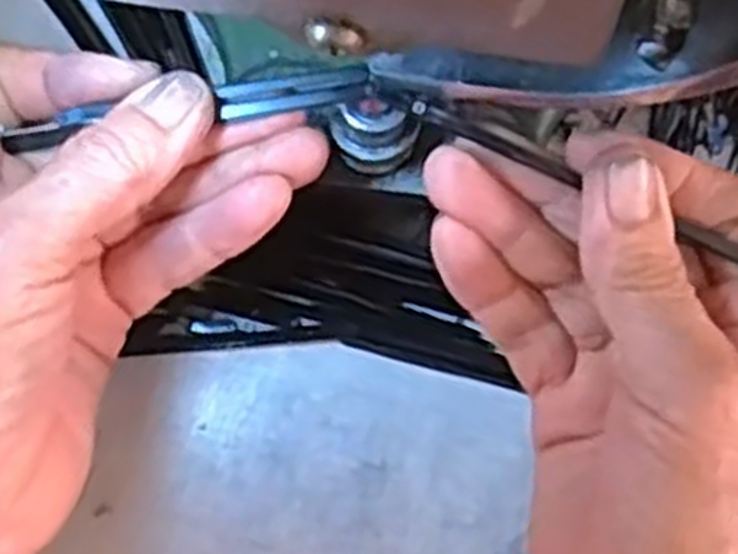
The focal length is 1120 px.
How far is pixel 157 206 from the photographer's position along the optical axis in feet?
0.913

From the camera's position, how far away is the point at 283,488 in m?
0.311

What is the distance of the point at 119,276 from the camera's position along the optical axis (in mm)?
281

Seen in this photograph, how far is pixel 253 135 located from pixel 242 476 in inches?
3.79

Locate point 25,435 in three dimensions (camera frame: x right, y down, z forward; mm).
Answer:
(-72, 33, 240)

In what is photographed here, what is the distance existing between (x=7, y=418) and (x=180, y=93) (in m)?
0.082

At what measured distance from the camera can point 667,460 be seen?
231 millimetres

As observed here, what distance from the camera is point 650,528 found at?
23.1 centimetres

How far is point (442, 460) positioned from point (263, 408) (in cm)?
5.2

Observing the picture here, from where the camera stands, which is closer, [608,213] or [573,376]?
[608,213]

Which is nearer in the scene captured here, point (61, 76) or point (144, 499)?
point (61, 76)

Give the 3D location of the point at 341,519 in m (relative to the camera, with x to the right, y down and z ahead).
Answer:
(-0.007, 0.065, 0.309)

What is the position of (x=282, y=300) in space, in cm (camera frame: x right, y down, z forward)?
(-2.5, 0.7, 32.7)

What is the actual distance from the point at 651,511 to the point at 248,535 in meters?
0.120

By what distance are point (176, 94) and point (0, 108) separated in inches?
1.79

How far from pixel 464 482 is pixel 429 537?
0.056 feet

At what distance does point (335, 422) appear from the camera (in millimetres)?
315

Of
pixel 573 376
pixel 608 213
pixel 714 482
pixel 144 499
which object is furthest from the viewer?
pixel 144 499

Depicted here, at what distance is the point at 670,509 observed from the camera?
228 millimetres

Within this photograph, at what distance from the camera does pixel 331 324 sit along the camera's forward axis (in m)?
0.324

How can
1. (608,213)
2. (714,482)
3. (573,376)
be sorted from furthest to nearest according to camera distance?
(573,376), (608,213), (714,482)

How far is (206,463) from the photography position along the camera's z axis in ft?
1.027

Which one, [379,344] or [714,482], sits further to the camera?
[379,344]
